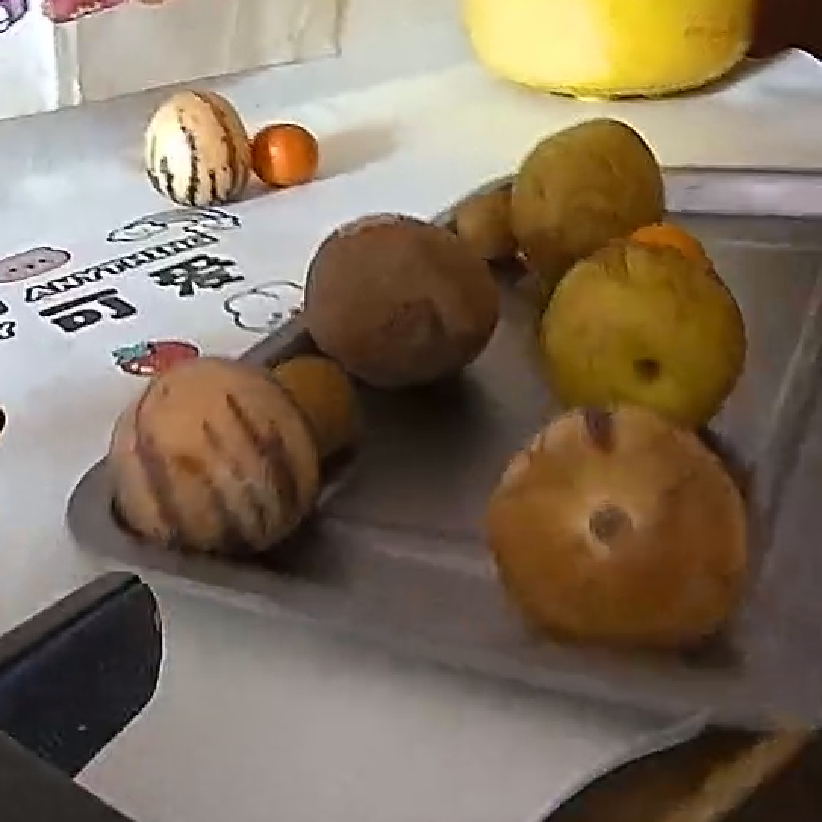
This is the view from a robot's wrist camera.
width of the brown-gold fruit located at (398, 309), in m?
about 0.06 m
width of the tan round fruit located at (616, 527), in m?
about 0.05 m
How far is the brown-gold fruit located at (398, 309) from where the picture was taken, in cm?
about 31 cm
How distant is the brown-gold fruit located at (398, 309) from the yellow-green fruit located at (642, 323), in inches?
about 3 in
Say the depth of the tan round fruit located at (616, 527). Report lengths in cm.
about 20 cm
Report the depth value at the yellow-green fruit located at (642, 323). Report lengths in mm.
about 270 mm
